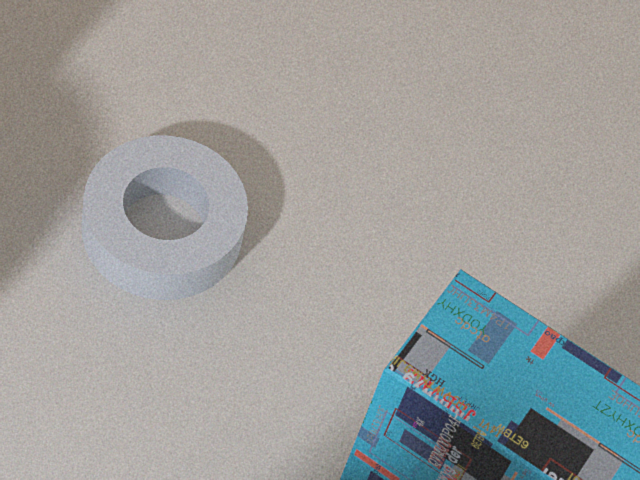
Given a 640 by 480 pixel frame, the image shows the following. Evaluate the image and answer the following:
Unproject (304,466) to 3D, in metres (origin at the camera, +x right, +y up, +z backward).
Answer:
(-0.006, -0.081, -0.628)

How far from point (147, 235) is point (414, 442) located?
0.220 metres

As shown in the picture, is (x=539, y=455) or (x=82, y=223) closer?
(x=539, y=455)

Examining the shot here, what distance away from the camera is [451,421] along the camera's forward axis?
0.456 meters

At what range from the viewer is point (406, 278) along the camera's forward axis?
67.6 cm

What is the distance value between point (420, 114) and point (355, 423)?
14.3 centimetres

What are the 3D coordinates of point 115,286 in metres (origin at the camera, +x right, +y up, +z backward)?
(-0.076, -0.017, -0.655)

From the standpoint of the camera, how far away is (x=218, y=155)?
2.195ft

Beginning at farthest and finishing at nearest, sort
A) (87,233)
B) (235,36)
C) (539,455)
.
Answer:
(235,36)
(87,233)
(539,455)

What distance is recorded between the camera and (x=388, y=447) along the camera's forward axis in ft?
1.595

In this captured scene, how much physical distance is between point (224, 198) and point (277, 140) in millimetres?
51

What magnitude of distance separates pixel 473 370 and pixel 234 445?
18.6cm

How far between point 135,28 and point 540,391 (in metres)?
0.315

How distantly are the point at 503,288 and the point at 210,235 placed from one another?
0.383 ft

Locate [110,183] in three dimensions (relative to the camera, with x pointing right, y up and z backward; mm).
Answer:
(-78, 21, -655)

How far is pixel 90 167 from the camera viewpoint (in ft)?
2.232

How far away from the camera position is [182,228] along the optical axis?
0.672 meters

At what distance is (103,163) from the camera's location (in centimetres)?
65.9

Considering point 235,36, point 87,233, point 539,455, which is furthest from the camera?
point 235,36

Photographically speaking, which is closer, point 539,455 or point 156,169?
point 539,455

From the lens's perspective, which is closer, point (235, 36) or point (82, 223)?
point (82, 223)

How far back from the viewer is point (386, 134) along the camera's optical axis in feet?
2.329

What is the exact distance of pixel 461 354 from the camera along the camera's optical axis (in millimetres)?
463
